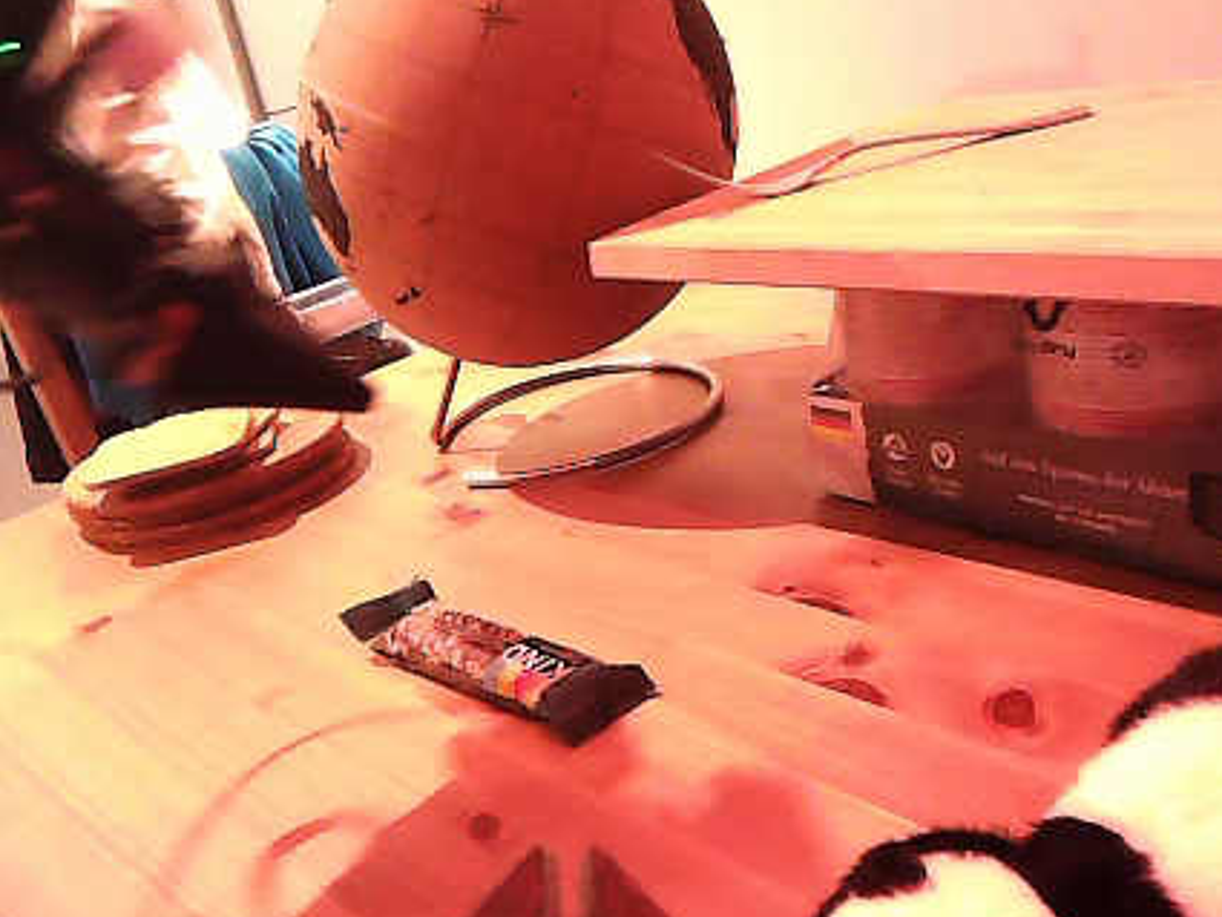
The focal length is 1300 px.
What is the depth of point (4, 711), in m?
0.650
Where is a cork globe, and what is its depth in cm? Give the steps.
Position in the image: (516, 79)
Endpoints: (303, 142), (734, 142)
Size in the image = 734 − 303 = 431 px
Actual size ≈ 23.6 cm
Depth = focal length × actual size / size in the image = 1300 × 23.6 / 431 = 71.2 cm
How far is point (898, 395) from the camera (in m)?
0.597
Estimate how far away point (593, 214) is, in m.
0.685
